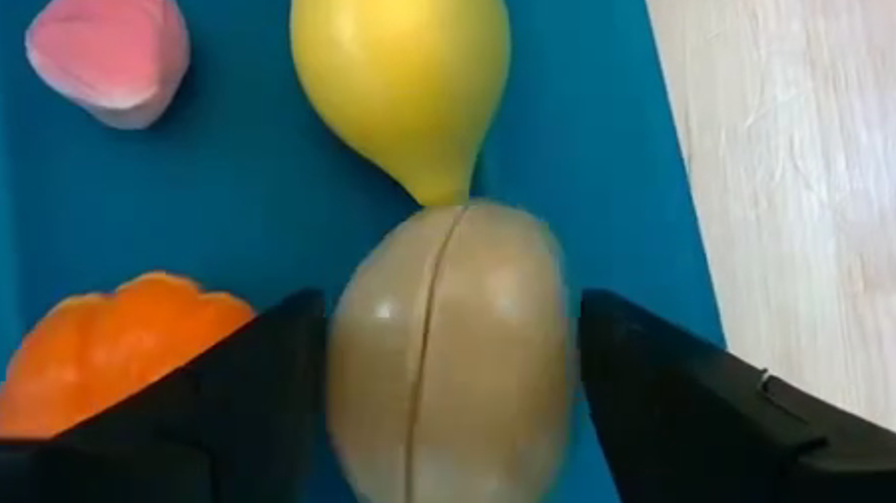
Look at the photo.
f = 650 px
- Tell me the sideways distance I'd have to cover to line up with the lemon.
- Left 0.9 centimetres
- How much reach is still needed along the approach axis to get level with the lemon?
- 2.0 centimetres
